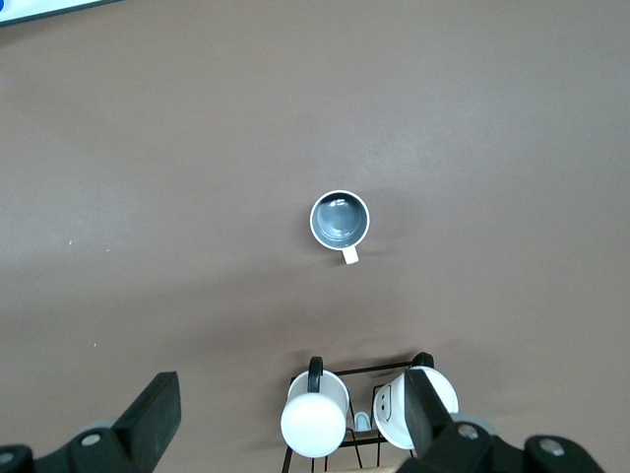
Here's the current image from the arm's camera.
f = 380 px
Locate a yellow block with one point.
I can't find the yellow block in this picture.
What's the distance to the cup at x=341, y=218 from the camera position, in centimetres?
The depth is 61.3 centimetres.
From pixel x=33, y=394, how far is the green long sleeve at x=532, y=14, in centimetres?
I don't see the green long sleeve anywhere in the frame.
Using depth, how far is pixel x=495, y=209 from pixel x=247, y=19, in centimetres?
49.7 centimetres or so.
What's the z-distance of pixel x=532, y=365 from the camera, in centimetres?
Approximately 62.5 centimetres.
